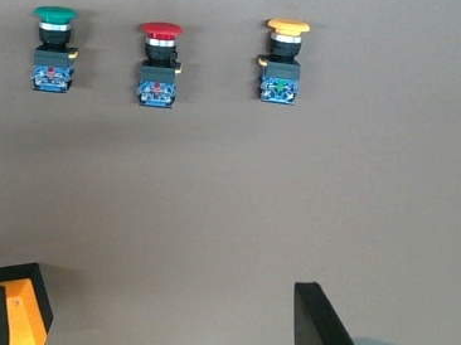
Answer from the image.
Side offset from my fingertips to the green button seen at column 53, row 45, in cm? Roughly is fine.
My estimate is 11 cm to the left.
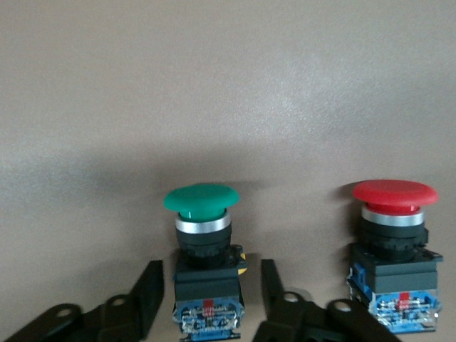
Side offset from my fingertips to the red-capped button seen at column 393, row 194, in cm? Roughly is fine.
My estimate is 9 cm to the right.
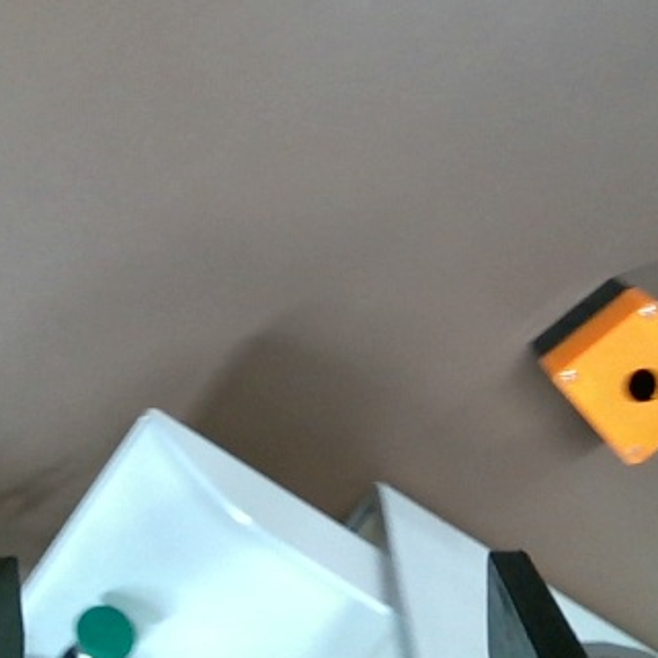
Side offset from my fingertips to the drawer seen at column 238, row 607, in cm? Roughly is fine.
My estimate is 3 cm to the left.
